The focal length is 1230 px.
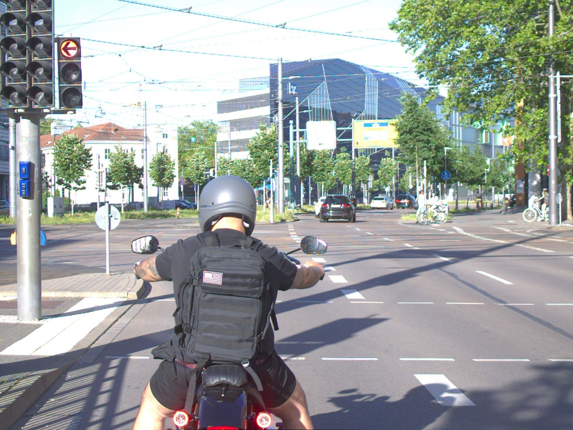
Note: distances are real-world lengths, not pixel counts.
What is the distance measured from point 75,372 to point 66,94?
4380 millimetres

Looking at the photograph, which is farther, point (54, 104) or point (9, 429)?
point (54, 104)

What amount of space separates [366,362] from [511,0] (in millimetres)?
52863

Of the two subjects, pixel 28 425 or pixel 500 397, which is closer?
pixel 28 425

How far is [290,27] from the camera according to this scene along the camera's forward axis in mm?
29854

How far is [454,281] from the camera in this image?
2100cm

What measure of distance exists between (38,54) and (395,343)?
5133mm

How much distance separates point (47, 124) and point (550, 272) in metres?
12.5

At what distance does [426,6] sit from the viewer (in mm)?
65037

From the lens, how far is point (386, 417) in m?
8.43

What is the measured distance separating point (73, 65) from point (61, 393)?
546 cm

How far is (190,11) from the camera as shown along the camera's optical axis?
2701 cm

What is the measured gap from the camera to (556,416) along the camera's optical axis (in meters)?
8.67

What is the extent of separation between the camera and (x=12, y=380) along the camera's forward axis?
9037 millimetres

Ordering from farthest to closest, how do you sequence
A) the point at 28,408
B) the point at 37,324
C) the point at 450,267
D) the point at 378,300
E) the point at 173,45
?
1. the point at 173,45
2. the point at 450,267
3. the point at 378,300
4. the point at 37,324
5. the point at 28,408

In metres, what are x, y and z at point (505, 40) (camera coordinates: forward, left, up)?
(61.55, -10.93, 8.65)

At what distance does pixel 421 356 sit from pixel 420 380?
1.47 m

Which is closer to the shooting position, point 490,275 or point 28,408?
point 28,408

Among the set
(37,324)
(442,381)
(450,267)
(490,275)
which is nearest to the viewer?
(442,381)

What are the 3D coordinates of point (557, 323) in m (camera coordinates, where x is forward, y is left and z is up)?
(14.96, -3.28, -1.31)

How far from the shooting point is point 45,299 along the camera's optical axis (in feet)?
45.9

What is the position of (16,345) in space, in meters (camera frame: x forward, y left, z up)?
(11.82, 2.61, -1.26)

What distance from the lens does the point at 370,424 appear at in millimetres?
8186
